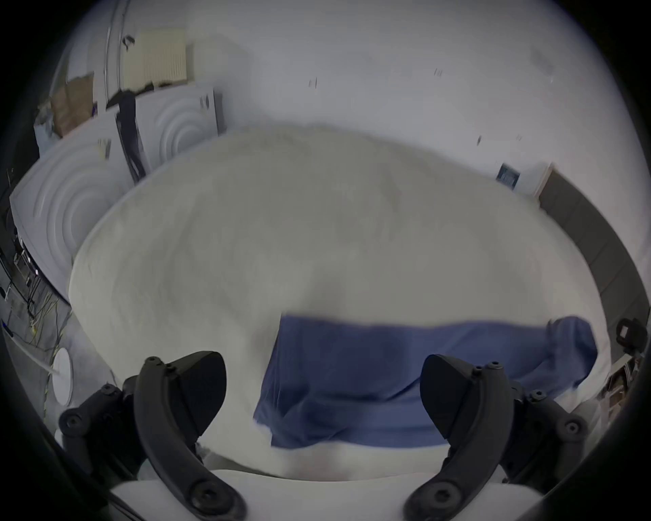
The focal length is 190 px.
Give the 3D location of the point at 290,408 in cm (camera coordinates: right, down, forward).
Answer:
(-3.4, 14.1, 14.9)

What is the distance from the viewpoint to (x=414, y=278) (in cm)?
26.3

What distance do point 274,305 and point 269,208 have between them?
0.193 m

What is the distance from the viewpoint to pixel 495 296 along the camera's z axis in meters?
0.251

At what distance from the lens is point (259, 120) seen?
97.5 cm

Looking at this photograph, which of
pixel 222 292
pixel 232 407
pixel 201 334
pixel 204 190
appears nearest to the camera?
pixel 232 407

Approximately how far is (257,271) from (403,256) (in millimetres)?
219

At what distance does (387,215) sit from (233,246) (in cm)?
27.9

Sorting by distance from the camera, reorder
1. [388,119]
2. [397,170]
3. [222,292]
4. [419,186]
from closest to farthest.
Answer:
[222,292] < [419,186] < [397,170] < [388,119]

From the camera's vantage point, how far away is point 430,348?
0.643 feet

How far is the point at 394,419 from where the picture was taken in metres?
0.144

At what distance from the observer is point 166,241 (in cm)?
26.9

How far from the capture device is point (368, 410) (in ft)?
0.496

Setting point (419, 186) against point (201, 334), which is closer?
point (201, 334)

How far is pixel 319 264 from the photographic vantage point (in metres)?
0.265

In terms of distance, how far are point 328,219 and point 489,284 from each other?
32.0 cm

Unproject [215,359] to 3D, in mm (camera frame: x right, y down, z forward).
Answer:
(-56, 50, 80)

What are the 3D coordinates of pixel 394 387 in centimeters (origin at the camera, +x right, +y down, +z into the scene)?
(7.2, 13.2, 16.7)

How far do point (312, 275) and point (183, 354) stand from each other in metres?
0.191

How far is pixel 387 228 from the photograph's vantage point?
1.069ft

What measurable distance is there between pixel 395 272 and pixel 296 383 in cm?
19.6

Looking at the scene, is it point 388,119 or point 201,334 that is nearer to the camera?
point 201,334

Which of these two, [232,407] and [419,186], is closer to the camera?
[232,407]
